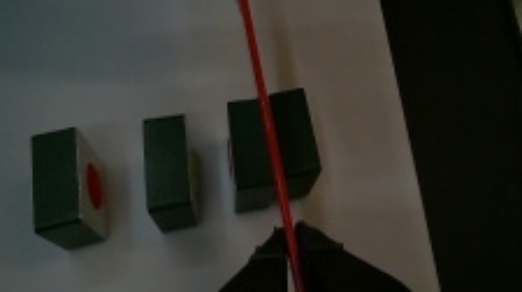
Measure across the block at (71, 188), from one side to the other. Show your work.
Actual size ≈ 3.4 cm
Opposite edges: (33, 191), (105, 186)
Apparent size = √((105 - 33)² + (191 - 186)²) = 72 px
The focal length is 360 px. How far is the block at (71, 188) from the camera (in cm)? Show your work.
Distance from the camera = focal length · actual size / apparent size = 360 · 3.4 / 72 = 17.0 cm
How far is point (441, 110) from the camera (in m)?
0.23
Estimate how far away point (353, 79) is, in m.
0.23
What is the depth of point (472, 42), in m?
0.25
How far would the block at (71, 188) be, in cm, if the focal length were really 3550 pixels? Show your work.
Distance from the camera = focal length · actual size / apparent size = 3550 · 3.4 / 72 = 167.6 cm
